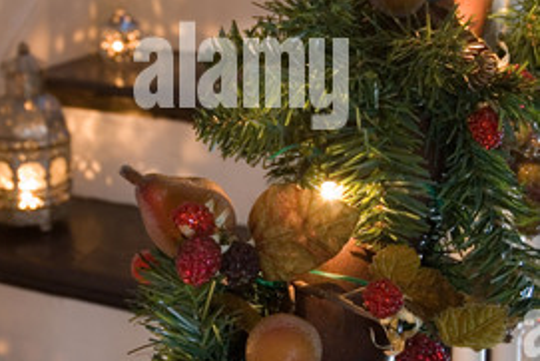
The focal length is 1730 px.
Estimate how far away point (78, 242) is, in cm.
217.1
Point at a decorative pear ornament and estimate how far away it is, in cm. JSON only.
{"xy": [281, 358], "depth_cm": 130.4}
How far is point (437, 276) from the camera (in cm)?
135.8
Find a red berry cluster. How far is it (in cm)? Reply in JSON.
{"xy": [196, 244], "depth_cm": 131.7}
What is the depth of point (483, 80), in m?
1.35
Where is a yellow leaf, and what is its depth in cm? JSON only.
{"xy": [297, 230], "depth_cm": 135.2}
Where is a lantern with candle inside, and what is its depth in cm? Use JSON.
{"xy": [26, 150], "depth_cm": 221.5}
